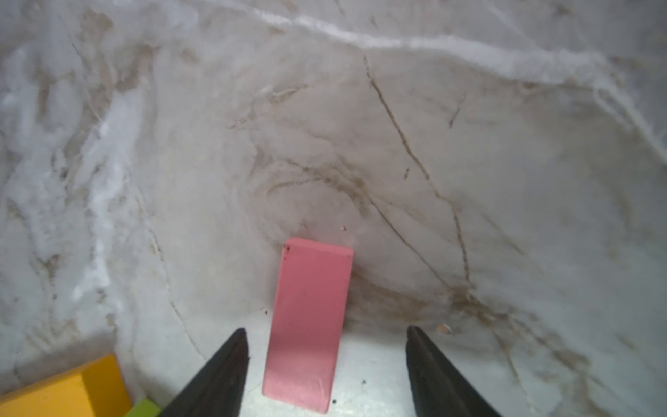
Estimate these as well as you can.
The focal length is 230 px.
**depth of the pink block seen at 306,324
Use a full sentence.**
The picture puts the pink block seen at 306,324 at a depth of 9 centimeters.

**Now find how far the point at 552,76 is from the pink block seen at 306,324. Use a full sentence.**
The estimated distance from the point at 552,76 to the pink block seen at 306,324 is 14 centimeters.

**Please determine whether the point at 517,174 is closer to the camera than the point at 51,213.**
Yes.

**Say the depth of the point at 108,236. Use a full sentence.**
The camera depth at the point at 108,236 is 12 centimeters.

**Where along the depth axis is the point at 552,76, counting from the camera? Use a full sentence.**
The picture puts the point at 552,76 at a depth of 9 centimeters.

**Could you estimate how far the point at 228,184 is from the camera? Use a full sentence.**
The depth of the point at 228,184 is 11 centimeters.

**how far between the point at 517,174 and the point at 94,353
Use a full sentence.**
Going straight from the point at 517,174 to the point at 94,353 covers 22 centimeters.

